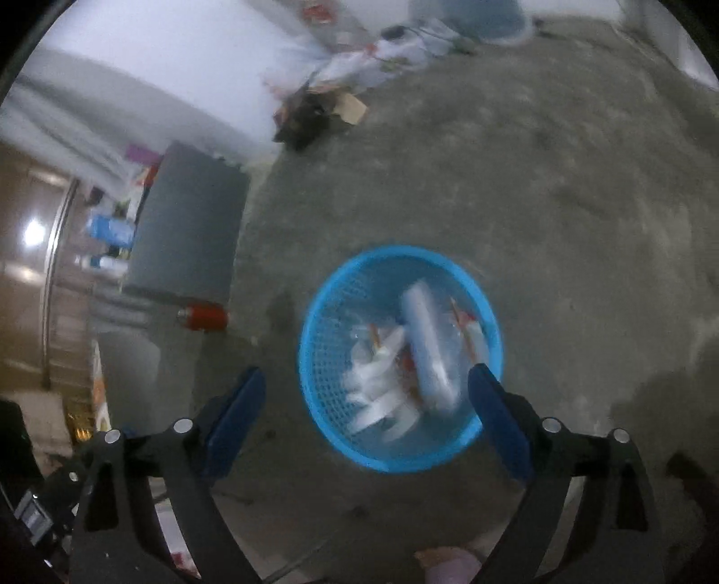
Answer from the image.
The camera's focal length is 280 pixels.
| sensor-to-point (201,166) distance | 33.2 in |
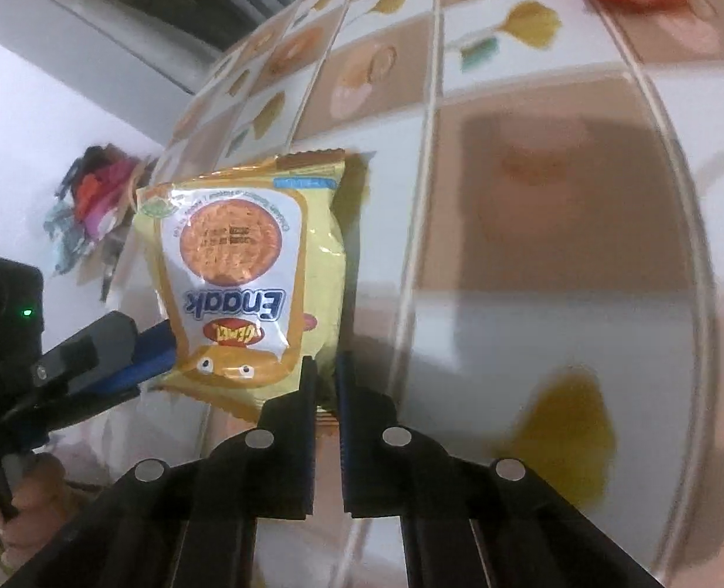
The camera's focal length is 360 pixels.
| sensor-to-point (354,556) distance | 4.2 in |
